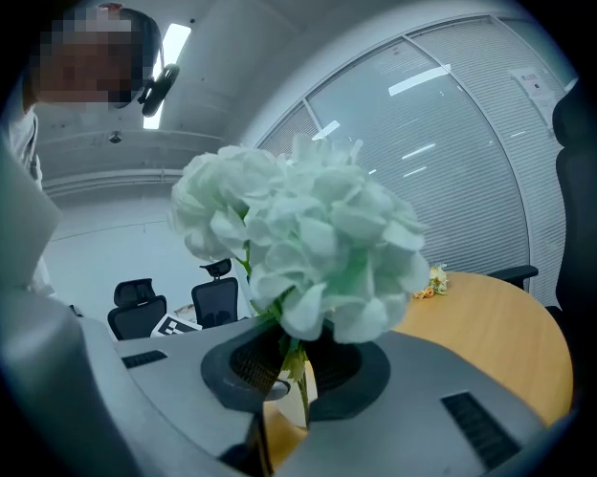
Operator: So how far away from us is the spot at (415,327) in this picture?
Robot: 29.7 cm
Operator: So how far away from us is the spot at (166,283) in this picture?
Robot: 172.6 cm
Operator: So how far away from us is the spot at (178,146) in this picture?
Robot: 188.3 cm
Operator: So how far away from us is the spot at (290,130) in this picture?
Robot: 124.6 cm
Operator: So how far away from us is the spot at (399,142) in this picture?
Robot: 70.5 cm
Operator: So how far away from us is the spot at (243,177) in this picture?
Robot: 6.6 cm
